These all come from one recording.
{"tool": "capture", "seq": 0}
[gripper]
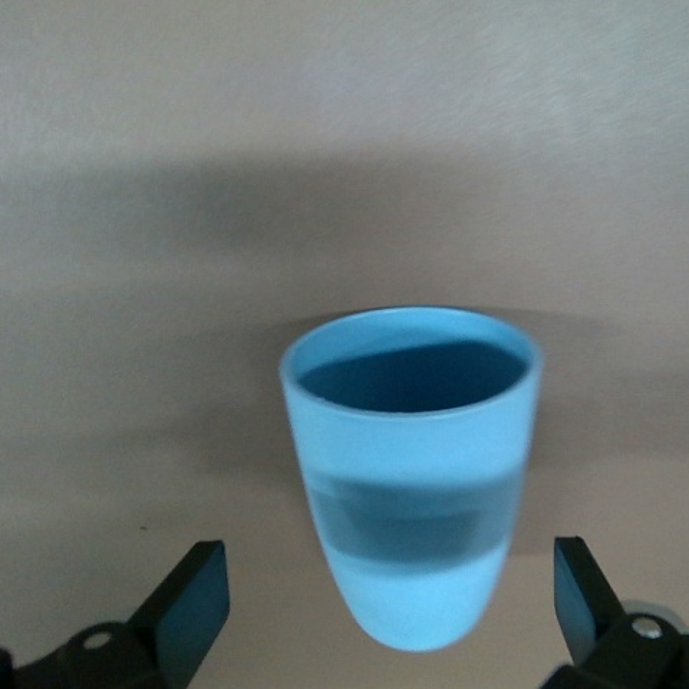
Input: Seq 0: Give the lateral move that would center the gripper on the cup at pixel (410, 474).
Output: 0.2 in to the right
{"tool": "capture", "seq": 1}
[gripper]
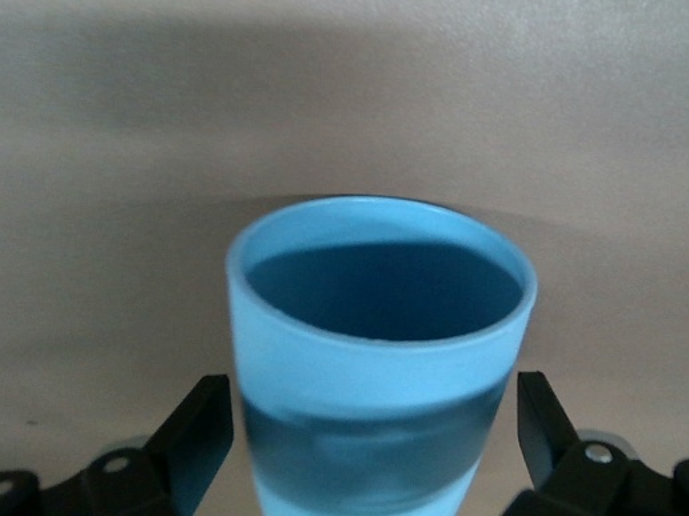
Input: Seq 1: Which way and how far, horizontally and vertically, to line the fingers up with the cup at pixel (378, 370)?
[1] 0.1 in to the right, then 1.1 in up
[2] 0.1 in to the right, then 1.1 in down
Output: 1
